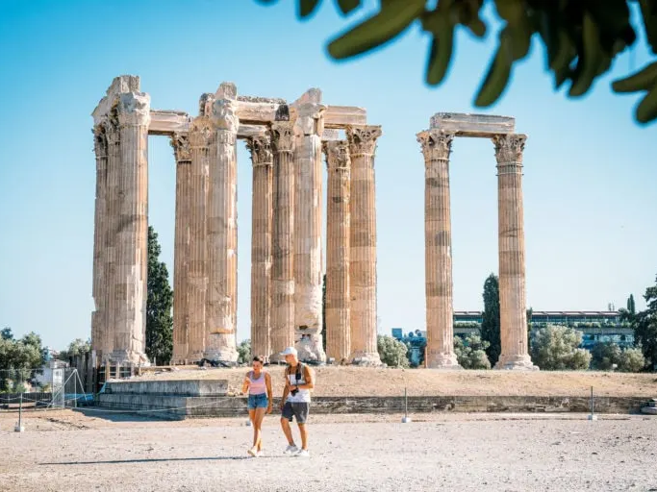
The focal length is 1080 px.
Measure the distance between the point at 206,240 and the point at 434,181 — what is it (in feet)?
35.9

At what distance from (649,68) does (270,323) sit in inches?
1697

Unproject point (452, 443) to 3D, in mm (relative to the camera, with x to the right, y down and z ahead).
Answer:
(2344, 3734, 20415)

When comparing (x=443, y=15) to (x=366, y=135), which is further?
(x=366, y=135)

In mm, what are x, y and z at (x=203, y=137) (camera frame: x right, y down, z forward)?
(-5231, -4527, 45235)

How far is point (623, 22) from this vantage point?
246 centimetres

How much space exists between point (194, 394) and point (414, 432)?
28.2ft

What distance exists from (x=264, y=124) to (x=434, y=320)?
1136 cm

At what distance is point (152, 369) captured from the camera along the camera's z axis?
133 feet

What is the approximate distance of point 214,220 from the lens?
141 ft

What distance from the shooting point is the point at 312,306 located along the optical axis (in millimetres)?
41283

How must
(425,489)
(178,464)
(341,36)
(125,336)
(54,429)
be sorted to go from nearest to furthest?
(341,36) → (425,489) → (178,464) → (54,429) → (125,336)

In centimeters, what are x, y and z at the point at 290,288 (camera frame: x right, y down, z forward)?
(-153, 174, 4407)

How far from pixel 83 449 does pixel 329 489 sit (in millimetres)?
8179

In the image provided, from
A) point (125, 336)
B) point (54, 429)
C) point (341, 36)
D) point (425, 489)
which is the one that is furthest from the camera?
point (125, 336)

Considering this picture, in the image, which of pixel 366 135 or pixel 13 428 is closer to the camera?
pixel 13 428

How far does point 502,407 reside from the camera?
33.5 metres

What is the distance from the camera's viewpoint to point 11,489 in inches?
532

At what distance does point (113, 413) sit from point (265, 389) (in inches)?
642

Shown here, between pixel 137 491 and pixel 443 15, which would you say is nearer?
pixel 443 15

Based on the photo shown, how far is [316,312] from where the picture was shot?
136 ft

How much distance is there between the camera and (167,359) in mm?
68407

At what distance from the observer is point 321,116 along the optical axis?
41.8 meters
